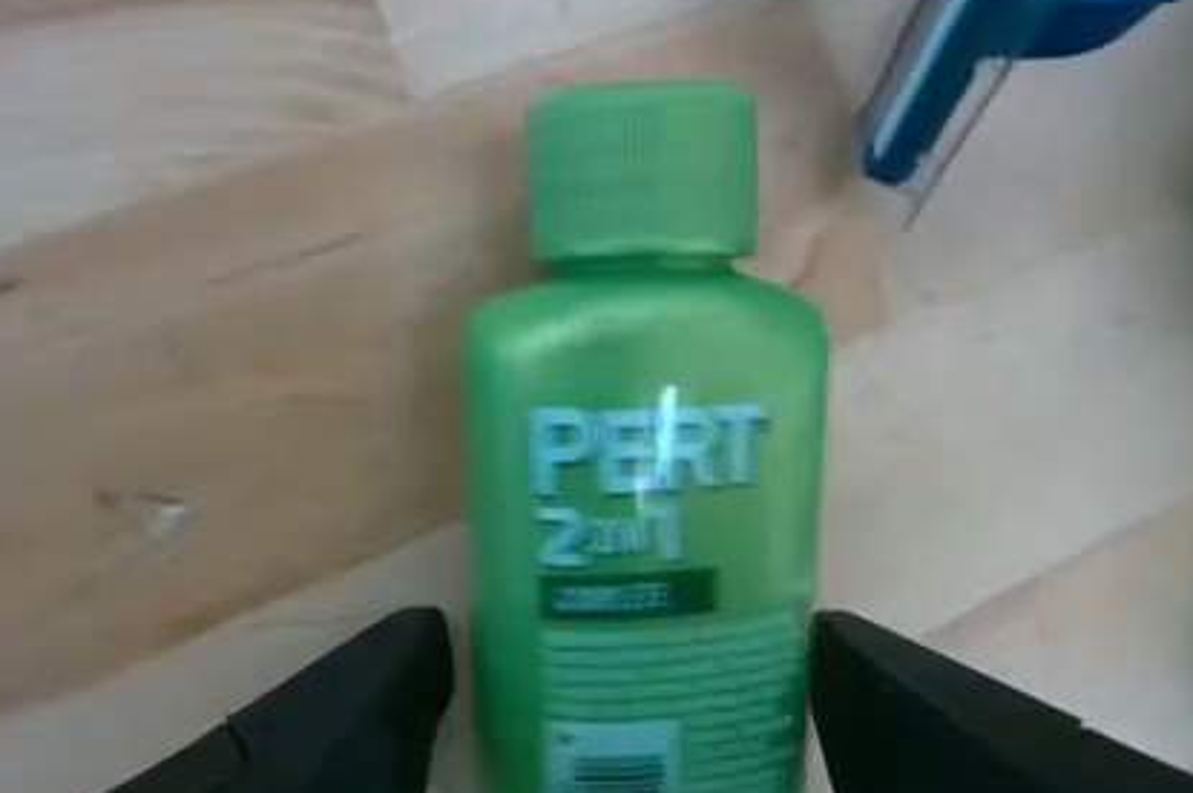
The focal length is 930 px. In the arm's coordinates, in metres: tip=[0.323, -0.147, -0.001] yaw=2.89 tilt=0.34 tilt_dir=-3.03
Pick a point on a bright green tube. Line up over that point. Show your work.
Bright green tube: at (648, 590)
Going straight down, the gripper lands at: (622, 645)
Error right in the image ≈ -0.008 m (measured parallel to the ground, though from here the point appears right of the landing spot)
Error up in the image ≈ 0.016 m
Image right, in the arm's axes = (cos(yaw), sin(yaw)) = (cos(2.89), sin(2.89)) = (-0.969, 0.249)
Image up, in the arm's axes = (-sin(yaw), cos(yaw)) = (-0.249, -0.969)
Move = error right × image right + error up × image up = -0.008 × (-0.969, 0.249) + 0.016 × (-0.249, -0.969) = (0.004, -0.017) m
New position = tip + move = (0.323, -0.147) + (0.004, -0.017) = (0.327, -0.164) m
Length of the move = √(0.004² + (-0.017)²) = 0.017 m
Lined up before the move (within 0.02 m)? 0.017 < 0.02, so yes
